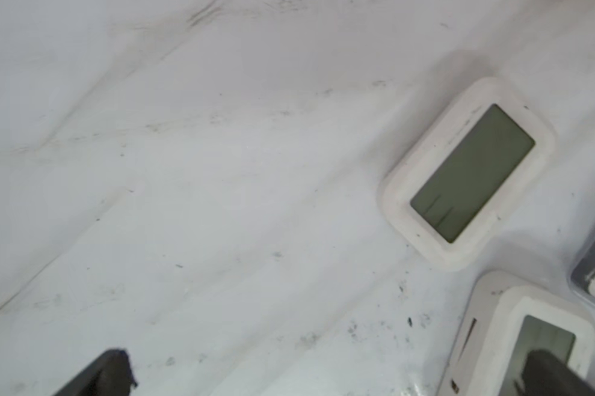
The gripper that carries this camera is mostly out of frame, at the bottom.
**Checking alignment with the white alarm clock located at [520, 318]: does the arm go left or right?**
right

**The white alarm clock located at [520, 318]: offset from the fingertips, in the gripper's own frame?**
right by 3.7 in / down by 2.8 in / forward by 3.1 in

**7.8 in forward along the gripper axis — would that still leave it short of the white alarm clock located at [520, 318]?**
no

